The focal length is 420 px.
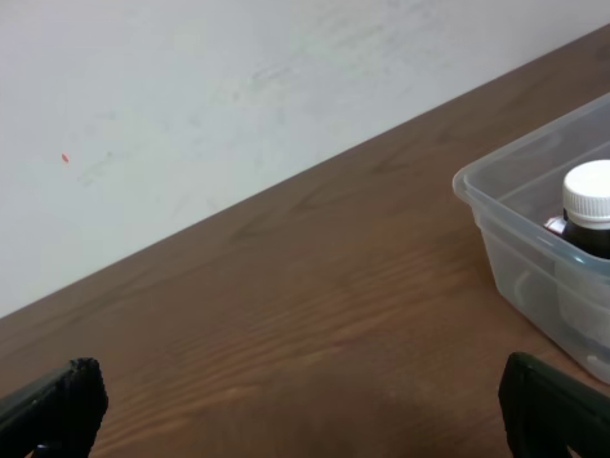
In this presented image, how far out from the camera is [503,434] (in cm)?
23.4

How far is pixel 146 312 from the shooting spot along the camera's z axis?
48.5 centimetres

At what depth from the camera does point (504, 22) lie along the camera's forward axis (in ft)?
1.99

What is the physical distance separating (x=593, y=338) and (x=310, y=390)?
0.18m

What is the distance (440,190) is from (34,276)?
0.60 m

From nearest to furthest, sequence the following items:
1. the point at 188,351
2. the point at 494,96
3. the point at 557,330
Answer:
the point at 557,330, the point at 188,351, the point at 494,96

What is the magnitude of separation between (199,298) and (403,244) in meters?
0.23

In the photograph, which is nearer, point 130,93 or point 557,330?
point 557,330

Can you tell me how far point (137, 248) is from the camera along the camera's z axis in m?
0.64

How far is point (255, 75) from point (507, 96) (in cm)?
34.3

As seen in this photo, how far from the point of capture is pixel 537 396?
0.08m

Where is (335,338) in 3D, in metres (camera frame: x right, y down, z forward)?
(0.024, 0.088, 0.337)

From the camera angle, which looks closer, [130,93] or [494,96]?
[130,93]

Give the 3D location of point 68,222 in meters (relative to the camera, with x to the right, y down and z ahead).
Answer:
(-0.350, -0.010, 0.606)

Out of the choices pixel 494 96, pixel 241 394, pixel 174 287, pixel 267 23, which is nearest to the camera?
pixel 241 394

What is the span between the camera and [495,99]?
22.89 inches

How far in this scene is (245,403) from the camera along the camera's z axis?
0.32 meters

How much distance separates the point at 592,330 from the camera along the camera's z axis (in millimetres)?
220

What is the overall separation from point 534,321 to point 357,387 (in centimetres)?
12.5

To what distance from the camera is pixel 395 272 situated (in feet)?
1.23

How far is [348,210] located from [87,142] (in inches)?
14.54

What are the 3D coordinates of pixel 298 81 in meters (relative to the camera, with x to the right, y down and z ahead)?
(-0.010, -0.204, 0.581)

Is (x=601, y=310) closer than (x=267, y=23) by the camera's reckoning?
Yes
